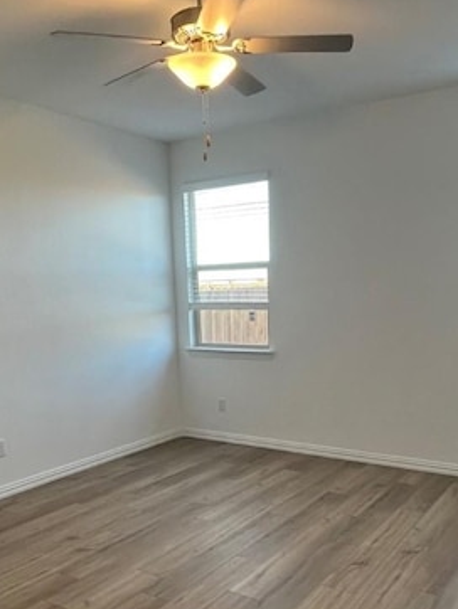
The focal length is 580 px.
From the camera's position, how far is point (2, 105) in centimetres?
420

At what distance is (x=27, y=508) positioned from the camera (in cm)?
372

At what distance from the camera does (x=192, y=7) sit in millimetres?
2817

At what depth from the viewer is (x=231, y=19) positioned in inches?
108

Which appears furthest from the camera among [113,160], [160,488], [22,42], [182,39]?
[113,160]

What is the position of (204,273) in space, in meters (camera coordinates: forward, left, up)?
(5.47, 0.22, 0.20)

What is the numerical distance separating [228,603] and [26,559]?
4.01 ft

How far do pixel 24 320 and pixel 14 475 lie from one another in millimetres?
1117

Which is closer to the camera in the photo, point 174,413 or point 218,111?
point 218,111

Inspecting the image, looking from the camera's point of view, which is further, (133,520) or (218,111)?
(218,111)

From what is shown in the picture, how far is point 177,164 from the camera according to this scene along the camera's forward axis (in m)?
5.53

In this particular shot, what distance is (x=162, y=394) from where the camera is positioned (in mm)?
5388

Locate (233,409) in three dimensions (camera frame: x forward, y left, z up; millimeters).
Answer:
(5247, -38, -1009)

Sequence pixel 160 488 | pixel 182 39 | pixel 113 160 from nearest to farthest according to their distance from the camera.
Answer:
1. pixel 182 39
2. pixel 160 488
3. pixel 113 160

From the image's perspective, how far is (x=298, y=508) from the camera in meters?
3.58

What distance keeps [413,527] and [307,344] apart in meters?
1.92

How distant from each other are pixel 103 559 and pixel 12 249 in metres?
2.26

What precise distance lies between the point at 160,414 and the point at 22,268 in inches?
73.6

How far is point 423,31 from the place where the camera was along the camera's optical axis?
3330 millimetres

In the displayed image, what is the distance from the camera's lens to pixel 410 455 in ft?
14.3

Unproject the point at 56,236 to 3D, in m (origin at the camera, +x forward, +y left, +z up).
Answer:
(4.50, 1.26, 0.42)

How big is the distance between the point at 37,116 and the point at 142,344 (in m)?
1.86

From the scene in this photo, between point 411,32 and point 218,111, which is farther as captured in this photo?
point 218,111
